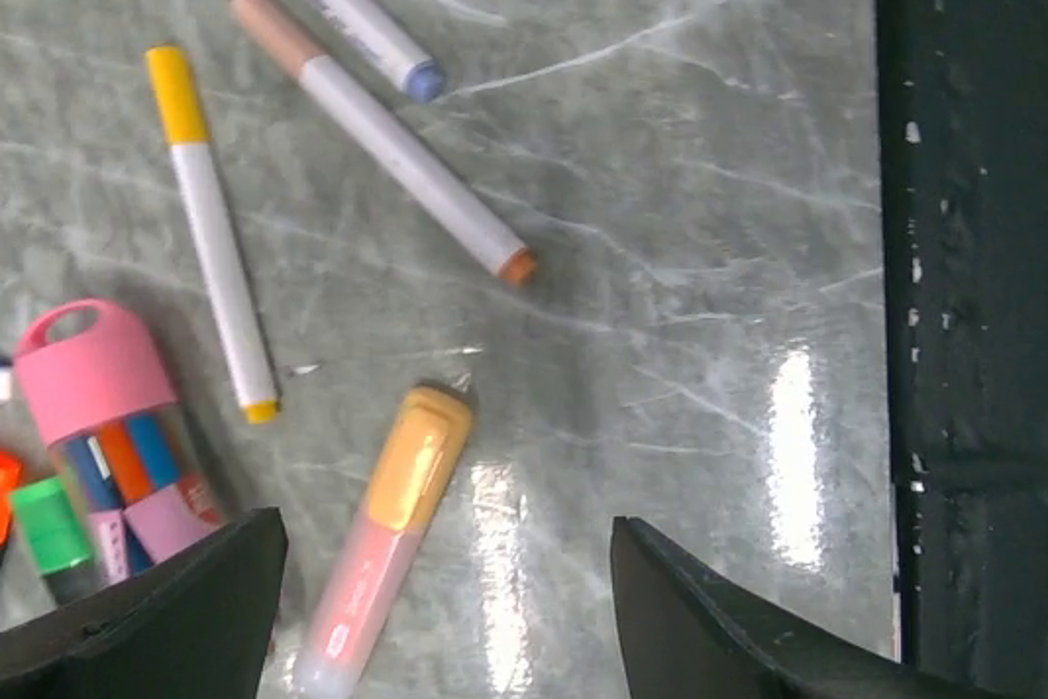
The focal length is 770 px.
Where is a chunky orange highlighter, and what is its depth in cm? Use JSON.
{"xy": [420, 456], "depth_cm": 24.3}
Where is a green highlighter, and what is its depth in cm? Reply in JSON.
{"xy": [57, 542], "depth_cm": 27.1}
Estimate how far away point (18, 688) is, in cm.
6.6
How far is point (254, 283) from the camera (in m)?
0.26
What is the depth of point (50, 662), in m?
0.07
